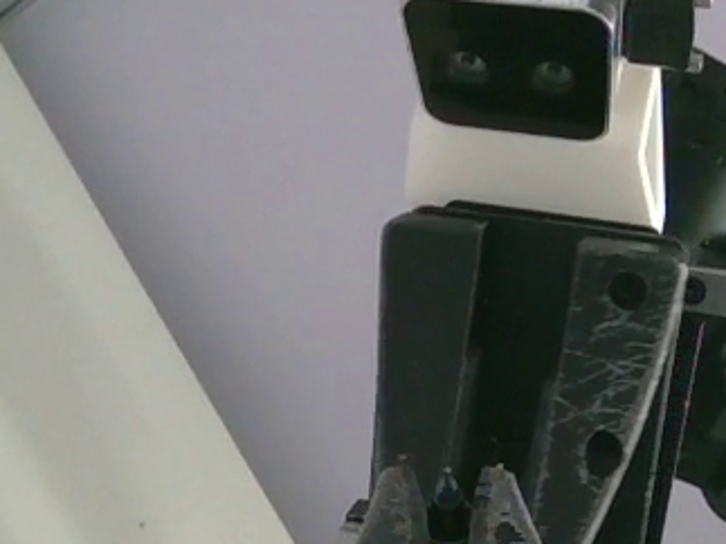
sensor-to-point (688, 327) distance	21.2 cm
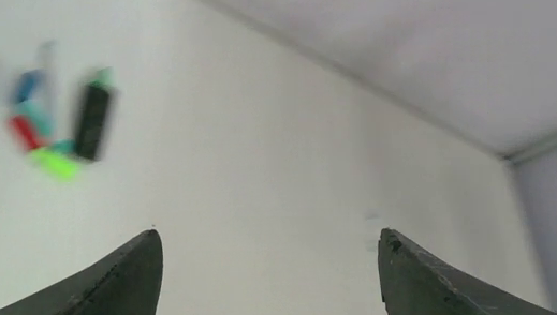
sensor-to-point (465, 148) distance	84.7 cm
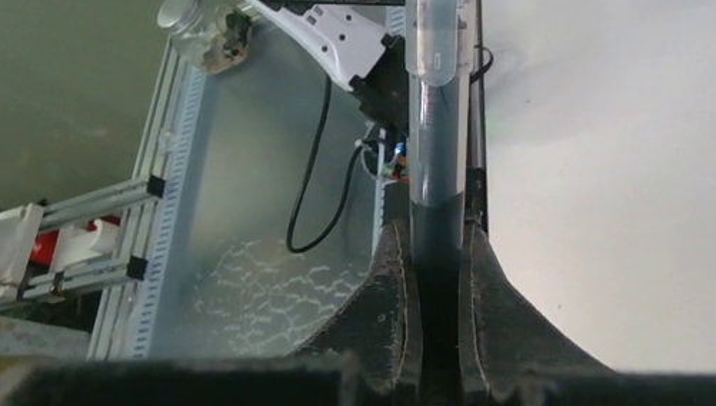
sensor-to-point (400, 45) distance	55.6 cm
